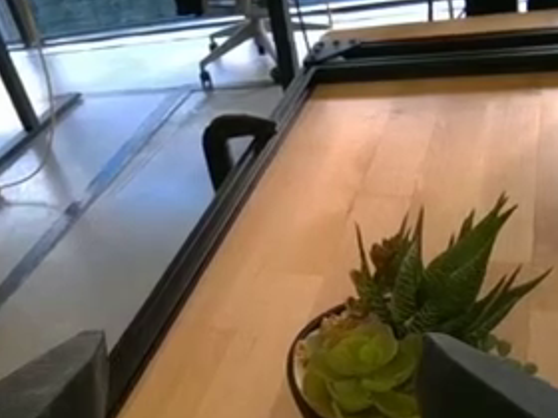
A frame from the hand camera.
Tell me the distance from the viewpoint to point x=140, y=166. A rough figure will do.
About 260 cm from the camera.
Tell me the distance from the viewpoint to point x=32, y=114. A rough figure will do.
About 302 cm from the camera.
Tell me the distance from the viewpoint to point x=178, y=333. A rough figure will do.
About 47 cm from the camera.
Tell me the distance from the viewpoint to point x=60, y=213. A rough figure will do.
About 240 cm from the camera.
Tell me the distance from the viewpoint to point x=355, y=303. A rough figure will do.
About 37 cm from the camera.
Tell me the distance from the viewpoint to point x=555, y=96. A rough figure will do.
About 67 cm from the camera.
